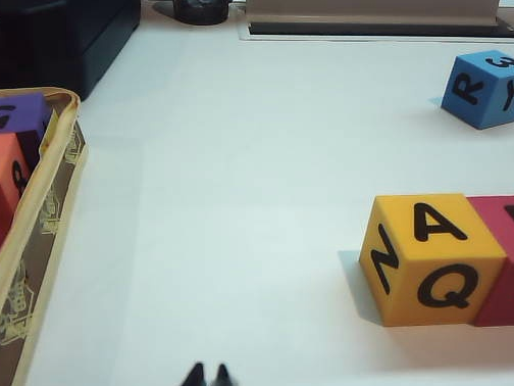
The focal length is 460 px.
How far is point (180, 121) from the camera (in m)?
0.413
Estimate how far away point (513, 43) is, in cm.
60.3
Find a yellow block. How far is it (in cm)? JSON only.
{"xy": [432, 258], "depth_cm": 21.9}
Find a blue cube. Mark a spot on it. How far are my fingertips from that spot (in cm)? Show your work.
Where the fingertips would meet: at (209, 382), depth ≈ 9.5 cm
Blue cube: at (489, 83), depth ≈ 40.0 cm
Ahead = object depth − fingertip depth = 40.0 − 9.5 = 30.5 cm
Right of the fingertips ≈ 21.1 cm
Down from the fingertips ≈ -13.5 cm
Total distance = √(ahead² + right² + down²) = √(30.5² + 21.1² + (-13.5)²) = 39.5 cm
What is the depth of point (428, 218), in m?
0.241
